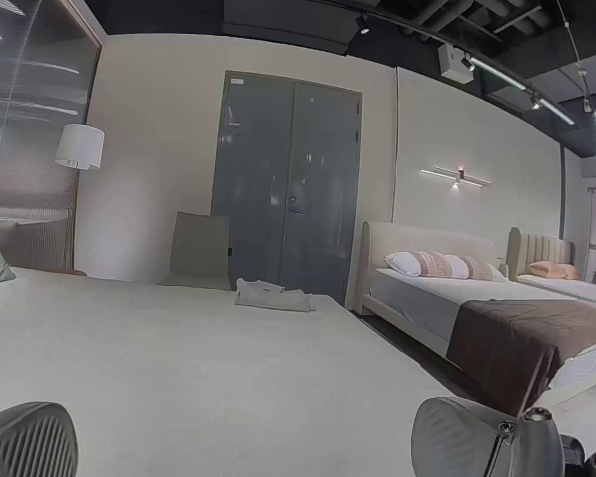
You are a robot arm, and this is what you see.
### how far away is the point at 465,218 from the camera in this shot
It's about 3.473 metres away.

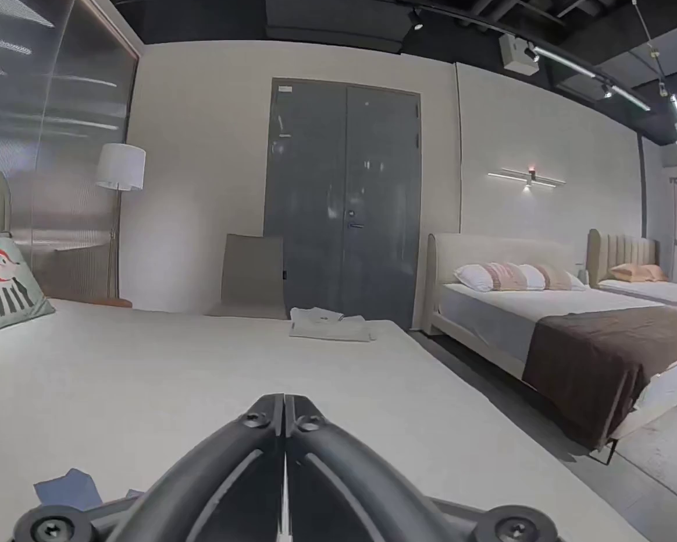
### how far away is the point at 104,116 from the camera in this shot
It's about 2.084 metres away.

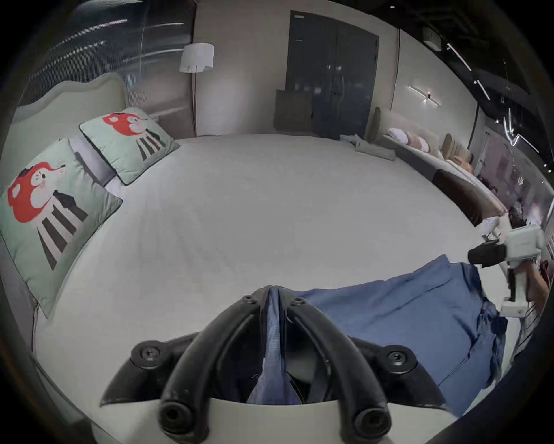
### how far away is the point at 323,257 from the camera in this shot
It's about 0.268 metres away.

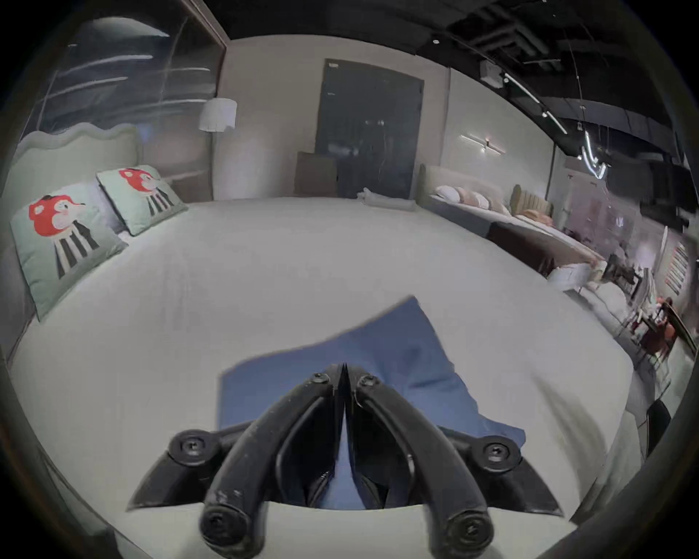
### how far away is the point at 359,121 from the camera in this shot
It's about 2.221 metres away.

